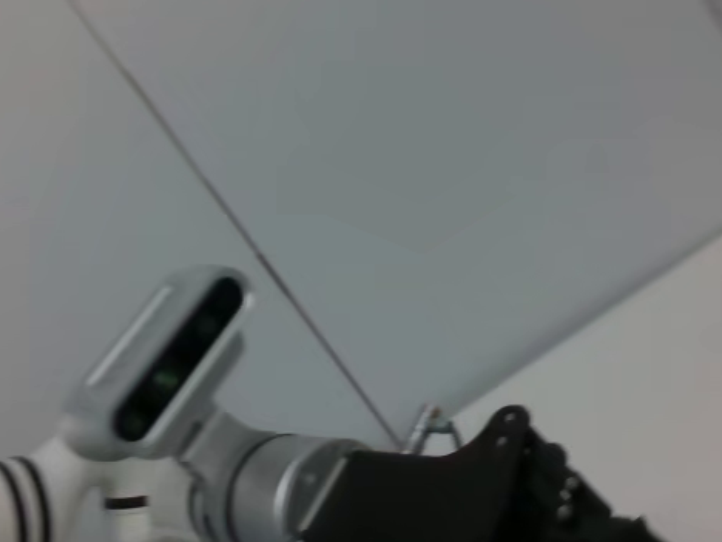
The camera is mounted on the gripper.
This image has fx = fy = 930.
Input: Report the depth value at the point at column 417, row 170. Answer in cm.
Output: Looks like 74.9 cm.
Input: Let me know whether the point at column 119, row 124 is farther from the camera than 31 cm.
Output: Yes
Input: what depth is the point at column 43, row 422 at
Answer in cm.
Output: 75.7 cm or so.
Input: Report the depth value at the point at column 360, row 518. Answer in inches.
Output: Looks like 13.3 in.
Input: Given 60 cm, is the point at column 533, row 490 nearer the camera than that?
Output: Yes
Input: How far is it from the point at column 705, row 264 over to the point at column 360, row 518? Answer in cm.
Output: Straight line: 51.9 cm.
